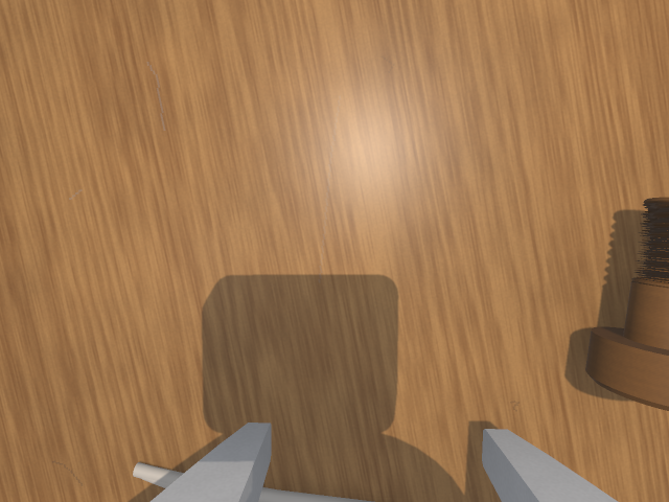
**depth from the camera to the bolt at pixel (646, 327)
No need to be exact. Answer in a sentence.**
The bolt at pixel (646, 327) lies at roughly 10 cm from the camera.

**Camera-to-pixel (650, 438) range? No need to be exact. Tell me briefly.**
Pixel (650, 438) has a depth from the camera of 12 cm.

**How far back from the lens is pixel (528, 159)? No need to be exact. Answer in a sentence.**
From where the picture was taken, pixel (528, 159) is about 11 cm away.

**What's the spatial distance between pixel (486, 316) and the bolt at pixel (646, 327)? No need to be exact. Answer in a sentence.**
A string stretched from pixel (486, 316) to the bolt at pixel (646, 327) would measure 4 cm.

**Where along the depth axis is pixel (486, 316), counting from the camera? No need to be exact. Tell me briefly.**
Along the camera's viewing axis, pixel (486, 316) is 12 cm out.

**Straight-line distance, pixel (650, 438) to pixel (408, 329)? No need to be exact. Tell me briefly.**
The estimated distance from pixel (408, 329) to pixel (650, 438) is 8 cm.

